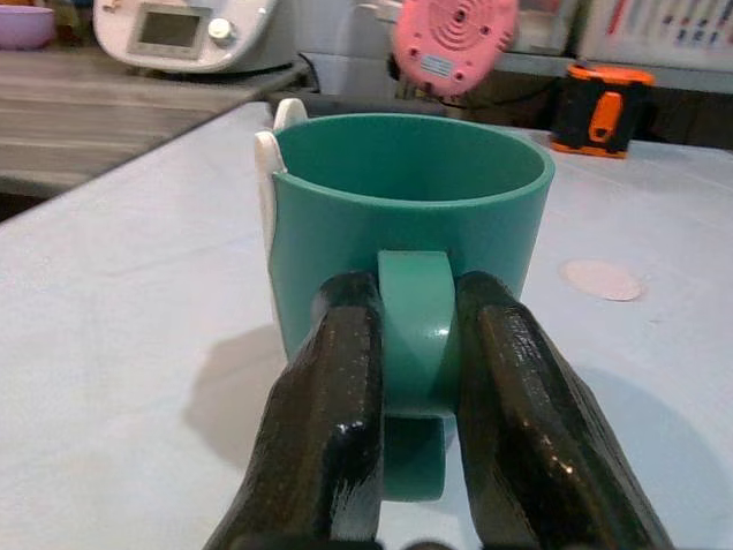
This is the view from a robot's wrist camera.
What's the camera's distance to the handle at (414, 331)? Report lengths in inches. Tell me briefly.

Estimated at 3.2 inches.

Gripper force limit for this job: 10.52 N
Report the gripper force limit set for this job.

10.52 N

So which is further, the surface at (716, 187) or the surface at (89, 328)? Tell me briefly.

Farther: the surface at (716, 187)

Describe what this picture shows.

Two dark gripper fingers hold a green mug by its handle over a white surface, with a pink device, a white device with a display and an orange and black object in the background.

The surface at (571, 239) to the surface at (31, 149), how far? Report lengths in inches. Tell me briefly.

~18.1 inches

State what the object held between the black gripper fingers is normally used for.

It is a mug, normally used for holding drinks.

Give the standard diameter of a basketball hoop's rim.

18 inches (about 46 cm)

